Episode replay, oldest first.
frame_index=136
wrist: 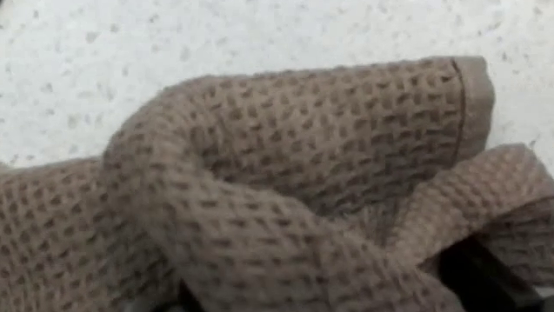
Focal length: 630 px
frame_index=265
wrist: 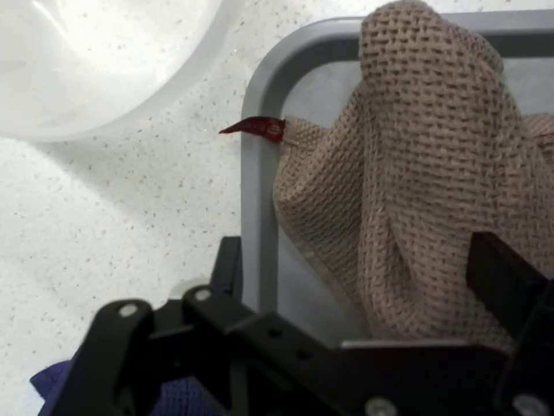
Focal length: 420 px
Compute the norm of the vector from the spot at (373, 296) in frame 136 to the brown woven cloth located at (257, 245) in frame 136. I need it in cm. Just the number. 2.4
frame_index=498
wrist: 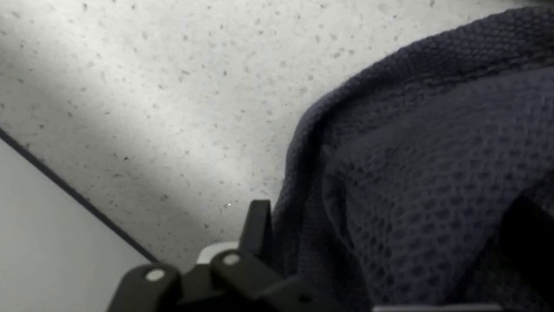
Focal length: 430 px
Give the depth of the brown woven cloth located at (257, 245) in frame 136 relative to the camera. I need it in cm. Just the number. 11.7
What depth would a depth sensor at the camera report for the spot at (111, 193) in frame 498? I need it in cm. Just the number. 25.3
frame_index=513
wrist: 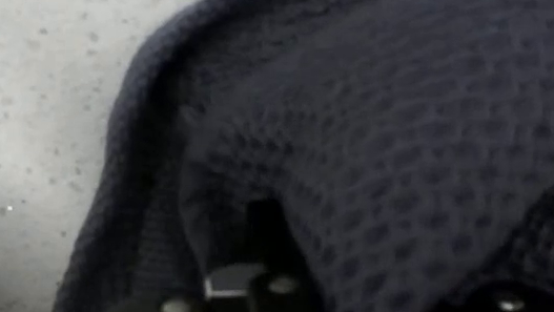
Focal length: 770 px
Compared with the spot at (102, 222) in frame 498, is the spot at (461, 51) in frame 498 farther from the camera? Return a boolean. false
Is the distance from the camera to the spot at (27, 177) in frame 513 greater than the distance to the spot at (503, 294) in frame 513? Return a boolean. true
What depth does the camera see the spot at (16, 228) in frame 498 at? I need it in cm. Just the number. 22.8
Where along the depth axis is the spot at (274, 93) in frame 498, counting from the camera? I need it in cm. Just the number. 19.4
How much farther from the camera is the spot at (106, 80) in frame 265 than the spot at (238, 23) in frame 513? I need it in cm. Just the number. 9.4
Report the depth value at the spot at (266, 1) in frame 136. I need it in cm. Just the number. 17.5
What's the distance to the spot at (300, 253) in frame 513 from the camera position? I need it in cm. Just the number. 13.1
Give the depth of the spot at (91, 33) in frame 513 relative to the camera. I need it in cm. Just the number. 18.5
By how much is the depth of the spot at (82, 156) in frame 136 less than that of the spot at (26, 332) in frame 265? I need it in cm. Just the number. 12.6
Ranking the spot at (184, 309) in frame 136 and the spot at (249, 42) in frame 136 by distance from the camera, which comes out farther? spot at (249, 42) in frame 136
